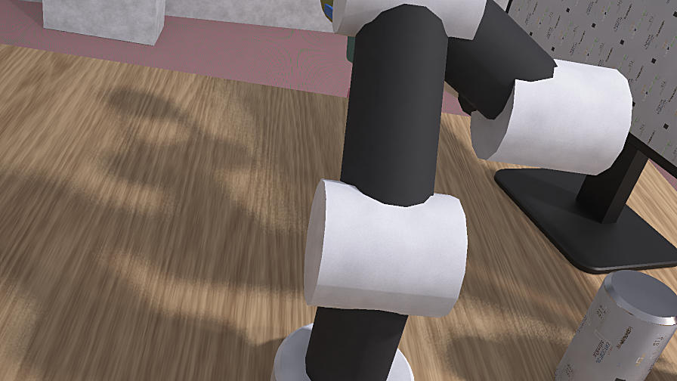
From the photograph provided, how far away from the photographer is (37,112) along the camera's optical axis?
835 mm

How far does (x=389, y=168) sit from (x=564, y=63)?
0.181 m

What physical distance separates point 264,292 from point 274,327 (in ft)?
0.156

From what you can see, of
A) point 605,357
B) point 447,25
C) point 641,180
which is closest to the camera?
point 447,25

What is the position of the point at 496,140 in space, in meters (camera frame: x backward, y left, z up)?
(-0.506, -0.121, 0.038)

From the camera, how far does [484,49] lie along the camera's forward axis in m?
0.475

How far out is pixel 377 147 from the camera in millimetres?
441

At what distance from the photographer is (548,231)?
81.5cm

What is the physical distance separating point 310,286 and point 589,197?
55.4 centimetres

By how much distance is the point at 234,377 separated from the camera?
54.4 centimetres

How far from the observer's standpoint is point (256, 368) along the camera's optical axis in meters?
0.557

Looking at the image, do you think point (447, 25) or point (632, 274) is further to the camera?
point (632, 274)

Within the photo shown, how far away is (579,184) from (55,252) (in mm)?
689

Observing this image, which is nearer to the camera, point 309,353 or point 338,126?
point 309,353

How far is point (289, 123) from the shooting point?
0.943 metres

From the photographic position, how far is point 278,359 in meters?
0.525

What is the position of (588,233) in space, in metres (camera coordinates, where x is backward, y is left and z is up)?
(-0.827, -0.314, -0.054)
